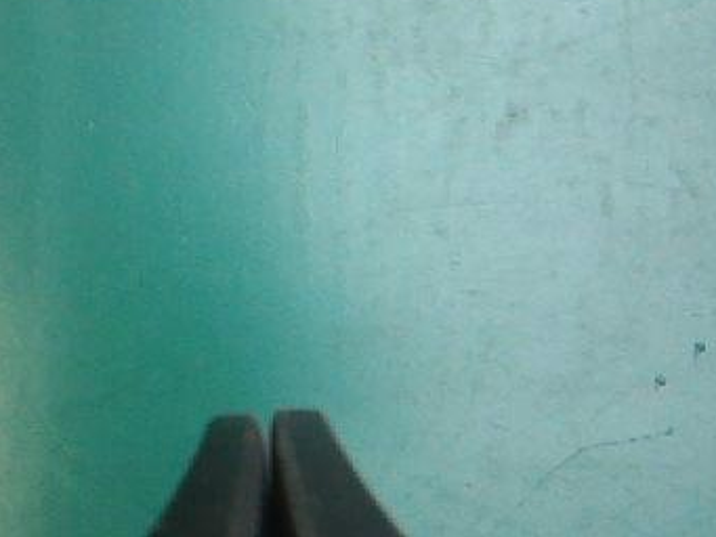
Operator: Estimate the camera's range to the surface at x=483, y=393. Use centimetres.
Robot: 28.7 cm
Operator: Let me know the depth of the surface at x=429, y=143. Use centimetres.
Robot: 28.5 cm
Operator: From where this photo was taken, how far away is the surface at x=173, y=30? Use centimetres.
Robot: 27.7 cm
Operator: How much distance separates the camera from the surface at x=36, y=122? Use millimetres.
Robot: 272 mm
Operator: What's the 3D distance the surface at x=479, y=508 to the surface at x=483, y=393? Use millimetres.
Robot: 31 mm
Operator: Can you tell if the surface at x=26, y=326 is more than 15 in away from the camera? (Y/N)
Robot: N
